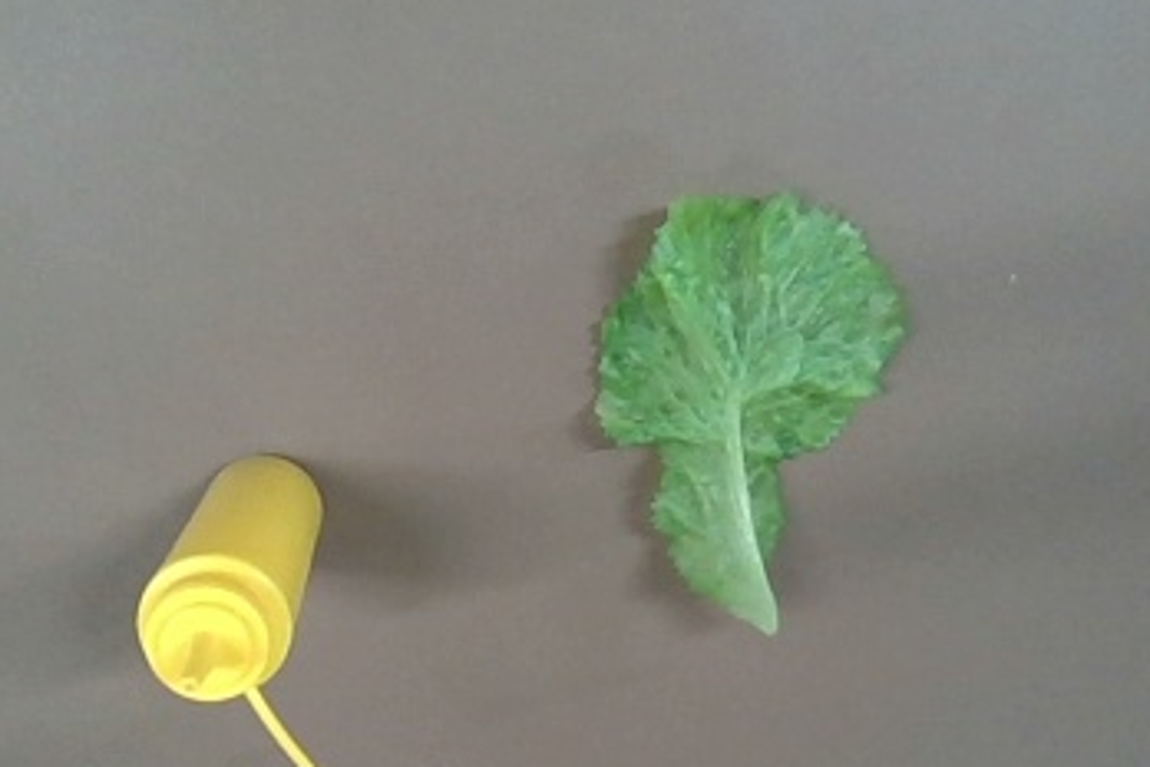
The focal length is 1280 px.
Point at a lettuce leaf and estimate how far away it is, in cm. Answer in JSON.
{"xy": [758, 325], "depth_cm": 49.5}
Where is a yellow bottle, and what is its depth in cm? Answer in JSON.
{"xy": [223, 596], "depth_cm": 38.5}
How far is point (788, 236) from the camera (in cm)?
49.1
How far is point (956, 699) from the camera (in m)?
0.58
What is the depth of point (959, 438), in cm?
53.7
